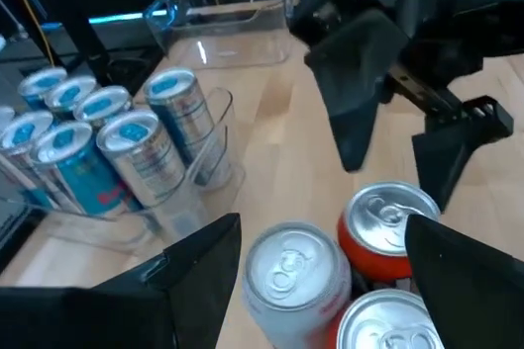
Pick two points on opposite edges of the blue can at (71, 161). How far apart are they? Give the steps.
Physical size ≈ 8.6 cm
Opposite edges: (51, 130), (106, 216)
Size in pixels = √((106 - 51)² + (216 - 130)²) = 102 px
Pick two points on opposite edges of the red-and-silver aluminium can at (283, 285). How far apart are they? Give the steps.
Physical size ≈ 5.9 cm
Opposite edges: (243, 285), (350, 285)
Size in pixels = 350 - 243 = 107 px
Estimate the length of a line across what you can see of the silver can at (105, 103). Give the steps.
Physical size ≈ 4.8 cm
Opposite edges: (80, 120), (126, 91)
Size in pixels = √((126 - 80)² + (120 - 91)²) = 54 px
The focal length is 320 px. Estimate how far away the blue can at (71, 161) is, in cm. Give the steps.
Distance from the camera = focal length × physical size / size in pixels = 320 × 8.6 / 102 = 27.0 cm
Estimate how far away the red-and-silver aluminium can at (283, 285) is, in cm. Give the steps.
Distance from the camera = focal length × physical size / size in pixels = 320 × 5.9 / 107 = 17.6 cm
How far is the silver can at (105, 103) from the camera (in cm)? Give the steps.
Distance from the camera = focal length × physical size / size in pixels = 320 × 4.8 / 54 = 28.4 cm
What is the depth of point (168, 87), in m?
0.300
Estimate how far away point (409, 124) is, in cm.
41.6
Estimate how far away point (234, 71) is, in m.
0.576
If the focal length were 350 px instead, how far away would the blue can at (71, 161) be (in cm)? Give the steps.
Distance from the camera = focal length × physical size / size in pixels = 350 × 8.6 / 102 = 29.5 cm
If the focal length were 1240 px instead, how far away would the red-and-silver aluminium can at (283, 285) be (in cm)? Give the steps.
Distance from the camera = focal length × physical size / size in pixels = 1240 × 5.9 / 107 = 68.4 cm
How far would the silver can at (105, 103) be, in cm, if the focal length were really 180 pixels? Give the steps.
Distance from the camera = focal length × physical size / size in pixels = 180 × 4.8 / 54 = 16.0 cm
